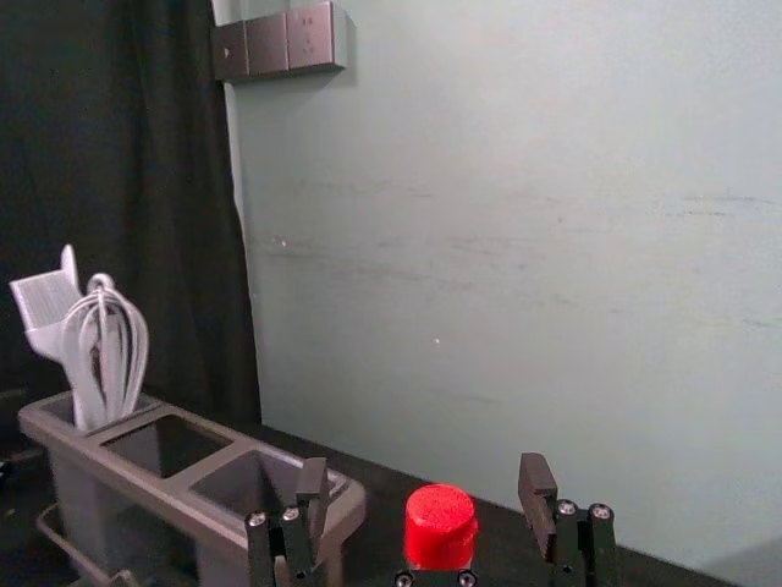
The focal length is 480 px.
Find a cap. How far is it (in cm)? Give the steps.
Location: (440, 526)
Opposite edges: (405, 527), (477, 527)
Apparent span = 477 - 405 = 72 px
True span ≈ 3.1 cm
Distance = focal length × true span / apparent span = 480 × 3.1 / 72 = 20.7 cm
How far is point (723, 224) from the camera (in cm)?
57.1
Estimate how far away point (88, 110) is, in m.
0.76
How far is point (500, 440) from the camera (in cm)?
78.2
